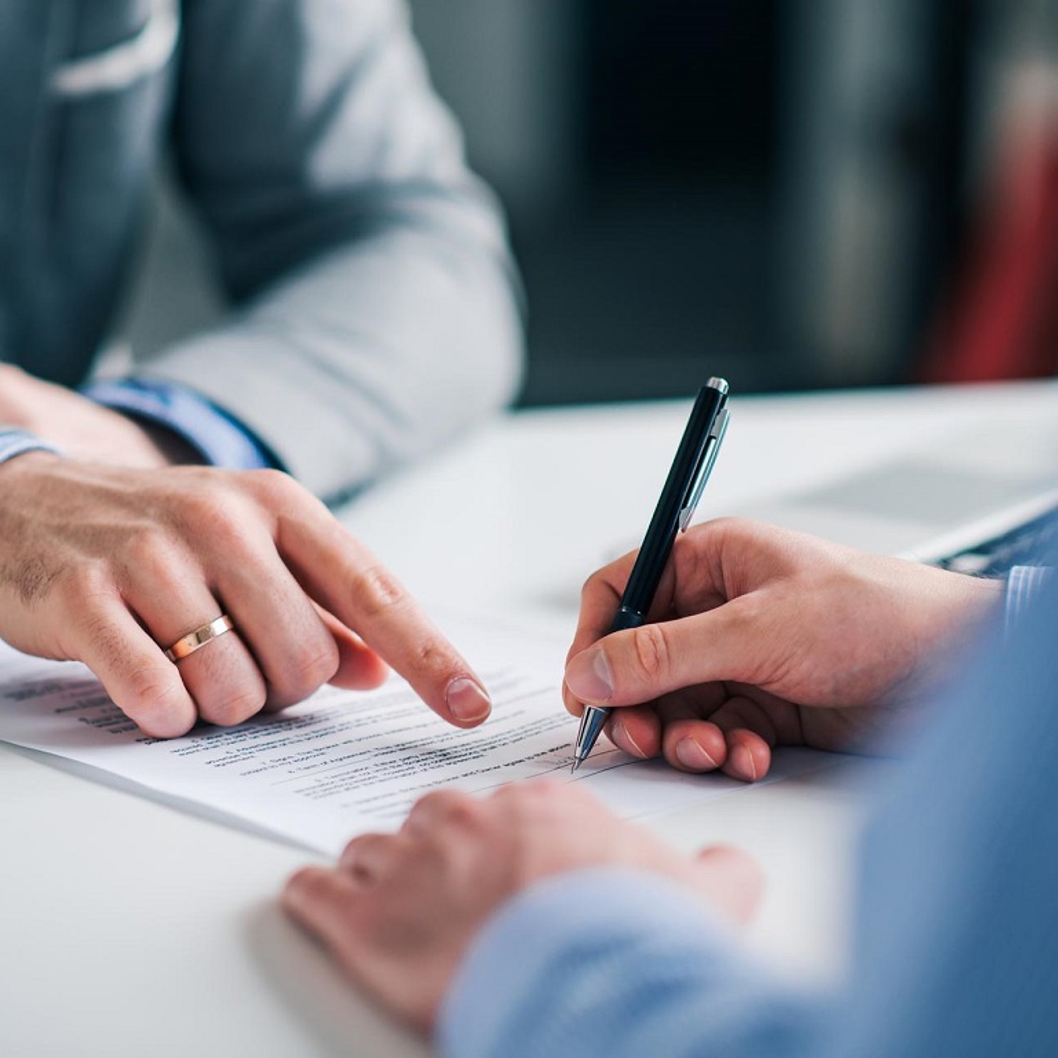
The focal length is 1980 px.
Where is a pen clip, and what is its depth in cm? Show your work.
Location: (703, 469)
Edges: (681, 531), (725, 407)
Apparent size = sqrt((725 - 681)^2 + (531 - 407)^2) = 132 px
Physical size ≈ 4.0 cm
Depth = focal length * physical size / apparent size = 1980 * 4.0 / 132 = 60.0 cm
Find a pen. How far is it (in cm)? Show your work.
Location: (664, 529)
Edges: (573, 769), (722, 380)
Apparent size = sqrt((722 - 573)^2 + (769 - 380)^2) = 417 px
Physical size ≈ 12.5 cm
Depth = focal length * physical size / apparent size = 1980 * 12.5 / 417 = 59.4 cm
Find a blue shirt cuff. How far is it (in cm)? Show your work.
Location: (186, 420)
Edges: (92, 383), (278, 464)
Apparent size = sqrt((278 - 92)^2 + (464 - 383)^2) = 203 px
Physical size ≈ 8.2 cm
Depth = focal length * physical size / apparent size = 1980 * 8.2 / 203 = 80.0 cm
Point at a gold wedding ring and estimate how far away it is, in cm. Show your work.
Location: (199, 638)
Edges: (166, 656), (230, 619)
Apparent size = sqrt((230 - 166)^2 + (656 - 619)^2) = 74 px
Physical size ≈ 2.3 cm
Depth = focal length * physical size / apparent size = 1980 * 2.3 / 74 = 61.5 cm
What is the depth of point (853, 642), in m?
0.572
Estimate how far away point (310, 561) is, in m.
0.626
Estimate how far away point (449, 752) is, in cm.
58.7
